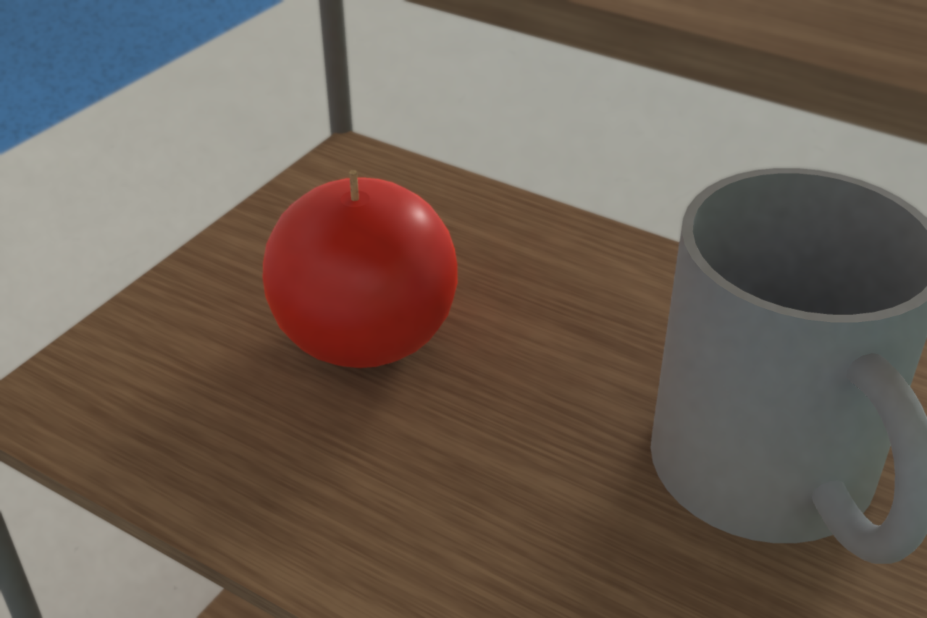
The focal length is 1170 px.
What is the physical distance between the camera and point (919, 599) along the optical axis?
1.075ft

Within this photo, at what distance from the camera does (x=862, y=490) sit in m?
0.34

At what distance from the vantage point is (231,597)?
0.57 meters

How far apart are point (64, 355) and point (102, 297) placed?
1.206 ft

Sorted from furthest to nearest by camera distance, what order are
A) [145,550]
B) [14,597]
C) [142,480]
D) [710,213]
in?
[145,550] → [14,597] → [142,480] → [710,213]

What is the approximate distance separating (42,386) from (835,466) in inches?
10.13

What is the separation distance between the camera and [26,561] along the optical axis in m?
0.60

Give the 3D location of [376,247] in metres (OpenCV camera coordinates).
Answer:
(-0.027, -0.019, 0.364)

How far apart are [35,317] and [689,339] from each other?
54.2cm

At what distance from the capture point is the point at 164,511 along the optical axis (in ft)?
1.16

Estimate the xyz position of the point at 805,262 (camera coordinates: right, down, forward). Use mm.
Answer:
(105, -14, 359)

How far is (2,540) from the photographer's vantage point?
41.9cm

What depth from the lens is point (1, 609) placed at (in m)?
0.57

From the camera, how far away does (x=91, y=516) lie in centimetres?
61.9

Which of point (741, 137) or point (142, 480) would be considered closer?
point (142, 480)

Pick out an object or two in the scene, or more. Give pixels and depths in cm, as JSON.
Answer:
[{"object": "mug", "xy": [793, 378], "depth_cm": 30.2}]

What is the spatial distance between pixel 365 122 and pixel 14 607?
0.56m

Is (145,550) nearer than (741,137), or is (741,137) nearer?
(145,550)
